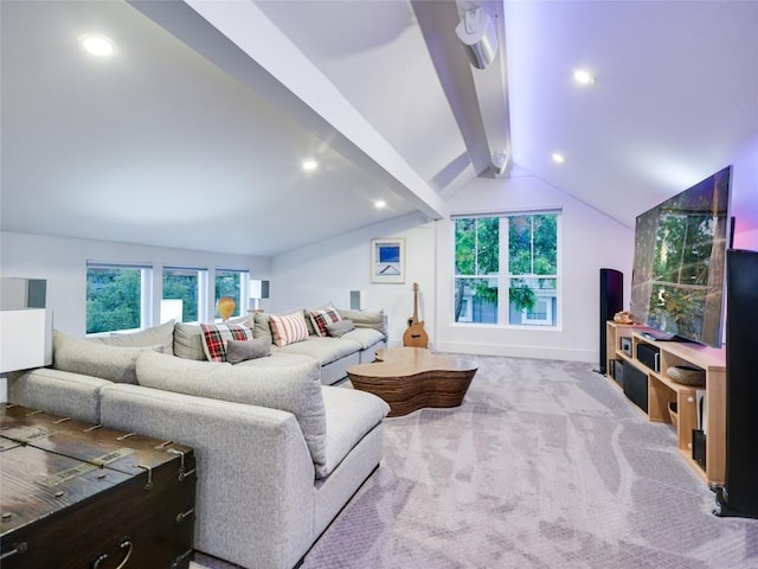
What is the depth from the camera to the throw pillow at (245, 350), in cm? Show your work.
Opposite edges: (225, 352), (271, 348)
Physical span across the line of sight ≈ 39.2 cm
Apparent span = √((271 - 225)² + (352 - 348)²) = 46 px
Focal length ≈ 390 px
Distance = focal length × physical span / apparent span = 390 × 39.2 / 46 = 332.3 cm
